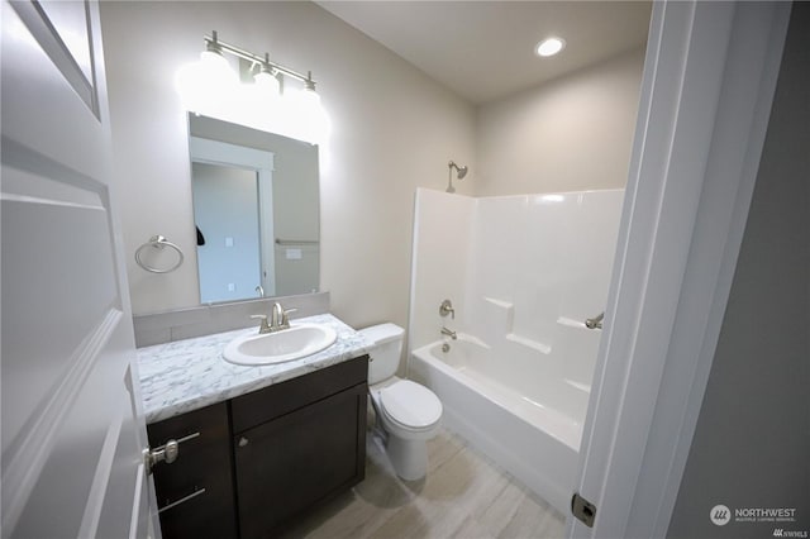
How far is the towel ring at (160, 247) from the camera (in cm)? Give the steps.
Edge pixels: (134, 255), (184, 255)
Actual size ≈ 21.3 cm
Size in the image = 184 - 134 = 50 px
Focal length ≈ 270 px
Distance from the camera = focal length * actual size / size in the image = 270 * 21.3 / 50 = 115.0 cm
